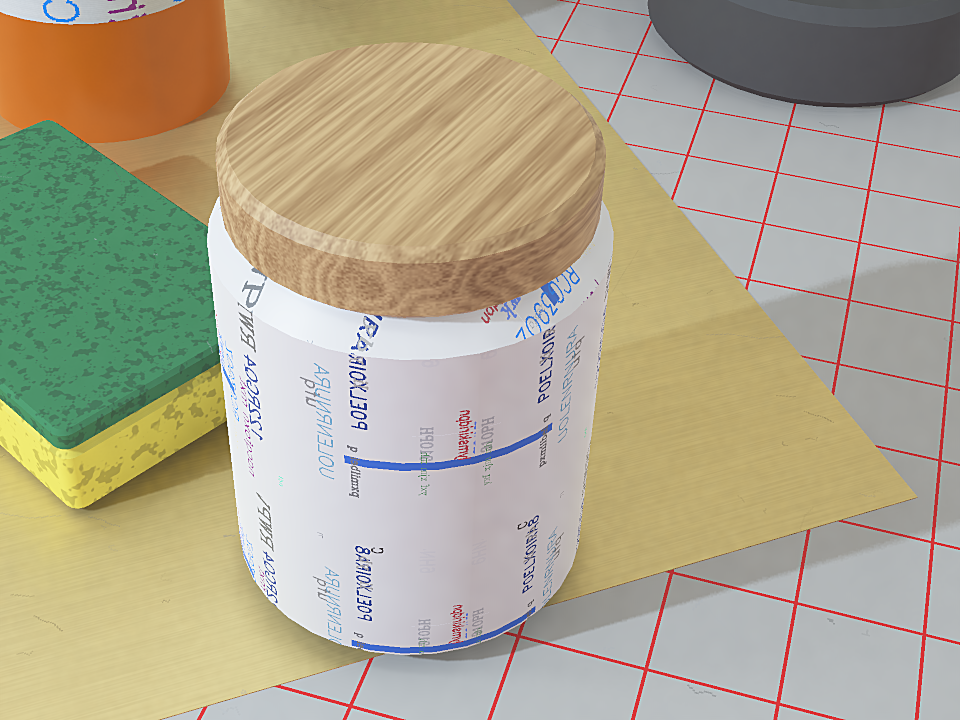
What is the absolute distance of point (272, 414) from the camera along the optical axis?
0.267 metres

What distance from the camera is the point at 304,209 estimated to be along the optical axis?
0.243 metres

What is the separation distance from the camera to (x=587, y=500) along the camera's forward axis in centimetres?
34.1

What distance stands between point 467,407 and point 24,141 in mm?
199

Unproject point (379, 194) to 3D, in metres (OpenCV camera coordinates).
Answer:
(-0.017, -0.028, 0.247)

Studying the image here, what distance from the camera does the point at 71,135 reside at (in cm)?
40.1

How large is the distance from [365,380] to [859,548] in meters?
0.140

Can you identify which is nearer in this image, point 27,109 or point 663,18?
point 27,109

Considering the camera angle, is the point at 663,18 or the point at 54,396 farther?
the point at 663,18

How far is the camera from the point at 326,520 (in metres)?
0.277

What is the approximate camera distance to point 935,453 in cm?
35.7

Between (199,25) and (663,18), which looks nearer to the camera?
(199,25)

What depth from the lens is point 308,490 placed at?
274mm

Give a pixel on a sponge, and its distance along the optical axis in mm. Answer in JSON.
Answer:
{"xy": [99, 318], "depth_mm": 344}

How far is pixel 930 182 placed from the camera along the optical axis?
445 mm

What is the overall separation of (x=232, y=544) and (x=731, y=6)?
0.243 meters

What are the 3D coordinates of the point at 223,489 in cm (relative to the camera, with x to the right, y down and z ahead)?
(-5.9, 3.0, 34.0)

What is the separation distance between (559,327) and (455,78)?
54 mm
